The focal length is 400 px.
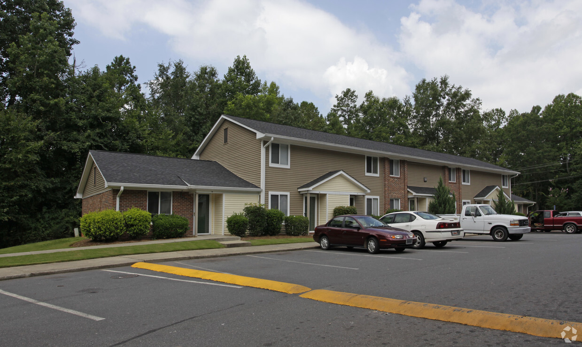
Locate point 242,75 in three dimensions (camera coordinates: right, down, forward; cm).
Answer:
(-580, -1165, 4784)

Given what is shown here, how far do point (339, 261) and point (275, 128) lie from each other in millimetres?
13018

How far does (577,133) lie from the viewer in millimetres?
58188

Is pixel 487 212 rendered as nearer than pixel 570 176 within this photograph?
Yes

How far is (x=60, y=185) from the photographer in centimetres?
2884

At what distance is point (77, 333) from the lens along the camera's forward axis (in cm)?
546

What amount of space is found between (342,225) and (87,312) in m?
10.9

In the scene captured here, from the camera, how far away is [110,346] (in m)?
4.88

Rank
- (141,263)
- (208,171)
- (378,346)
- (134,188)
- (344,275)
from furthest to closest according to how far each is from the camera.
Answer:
(208,171), (134,188), (141,263), (344,275), (378,346)

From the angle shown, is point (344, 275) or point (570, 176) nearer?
point (344, 275)

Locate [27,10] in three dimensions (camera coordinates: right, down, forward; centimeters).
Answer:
(-2155, -1335, 3303)

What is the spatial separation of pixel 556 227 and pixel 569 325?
27.1 metres

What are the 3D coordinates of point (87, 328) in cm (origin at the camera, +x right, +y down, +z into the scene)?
(-286, 218, 566)

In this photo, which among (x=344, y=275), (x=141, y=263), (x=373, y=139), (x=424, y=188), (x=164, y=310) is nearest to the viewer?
(x=164, y=310)

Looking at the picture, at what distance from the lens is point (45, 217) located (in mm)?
27781

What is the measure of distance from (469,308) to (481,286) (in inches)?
81.4

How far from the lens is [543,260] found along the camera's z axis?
11.5m

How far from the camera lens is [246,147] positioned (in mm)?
23562

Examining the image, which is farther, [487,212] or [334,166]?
[334,166]

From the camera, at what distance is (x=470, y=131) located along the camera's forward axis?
5469cm

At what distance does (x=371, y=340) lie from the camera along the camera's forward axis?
16.1ft

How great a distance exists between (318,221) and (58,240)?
15.0 meters

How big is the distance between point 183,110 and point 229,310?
150 ft
